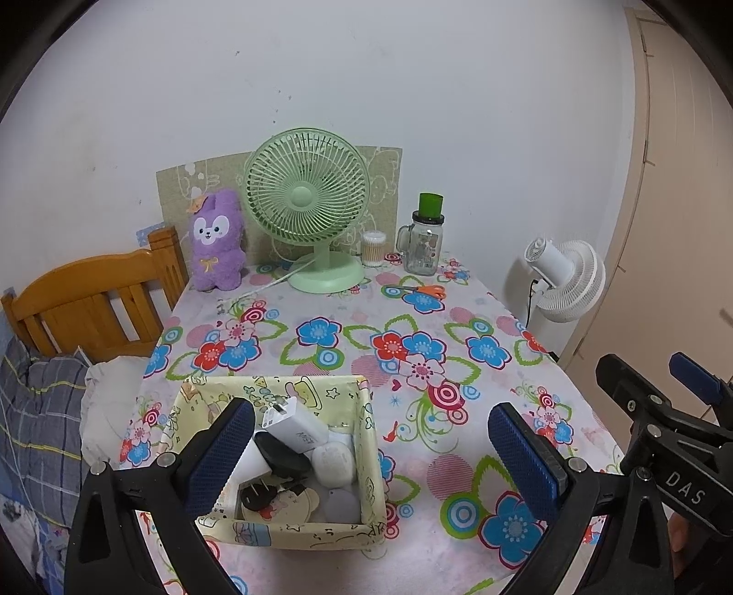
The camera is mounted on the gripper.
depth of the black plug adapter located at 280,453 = 25 centimetres
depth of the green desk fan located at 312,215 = 44 centimetres
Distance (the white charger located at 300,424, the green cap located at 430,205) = 50 centimetres
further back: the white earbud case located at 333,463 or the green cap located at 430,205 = The green cap
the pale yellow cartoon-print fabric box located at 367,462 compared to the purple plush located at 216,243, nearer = The pale yellow cartoon-print fabric box
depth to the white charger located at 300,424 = 26 centimetres
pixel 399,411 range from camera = 35 centimetres
